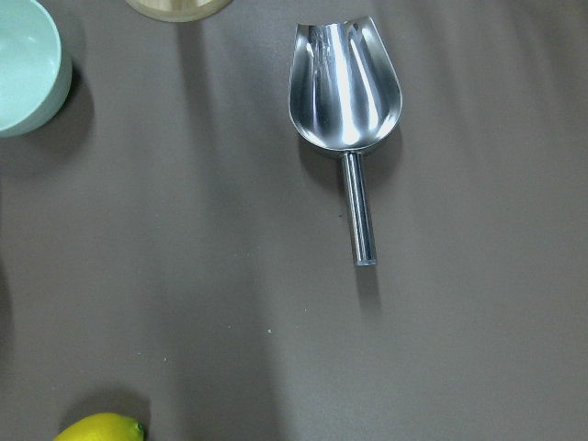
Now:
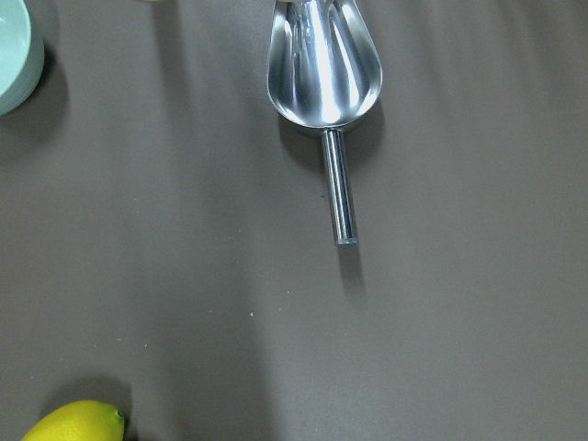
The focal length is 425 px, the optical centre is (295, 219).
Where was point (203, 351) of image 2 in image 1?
[221, 366]
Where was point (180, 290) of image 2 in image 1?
[199, 305]
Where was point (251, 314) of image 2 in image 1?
[268, 331]
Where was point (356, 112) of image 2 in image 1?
[376, 134]
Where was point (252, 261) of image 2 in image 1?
[270, 278]
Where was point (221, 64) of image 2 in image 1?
[243, 85]
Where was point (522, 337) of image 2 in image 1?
[537, 359]
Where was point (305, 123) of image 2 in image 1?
[325, 145]
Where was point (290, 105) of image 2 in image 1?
[311, 127]
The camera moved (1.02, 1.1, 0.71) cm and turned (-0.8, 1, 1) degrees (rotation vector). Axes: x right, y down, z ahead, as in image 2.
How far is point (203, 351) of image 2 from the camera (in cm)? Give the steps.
In image 1: (221, 366)
Lens distortion: small
With the camera's turn undone = (221, 366) rotated by (0.8, -1, -1) degrees = (216, 361)
Disparity in x = 216 - 203 = 13 px
Pixels from centre = 216 - 295 = -79 px
Depth = (focal length * move right - pixels from centre * move ahead) / disparity = (425 * 1.02 - (-79) * 0.71) / 13 = (433.5 - (-56.09)) / 13 = 489.59 / 13 = 37.7 cm
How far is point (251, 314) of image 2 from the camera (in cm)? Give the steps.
In image 1: (268, 331)
Lens distortion: small
With the camera's turn undone = (268, 331) rotated by (0.8, -1, -1) degrees = (263, 325)
Disparity in x = 263 - 251 = 12 px
Pixels from centre = 263 - 295 = -32 px
Depth = (focal length * move right - pixels from centre * move ahead) / disparity = (425 * 1.02 - (-32) * 0.71) / 12 = (433.5 - (-22.72)) / 12 = 456.22 / 12 = 38.0 cm
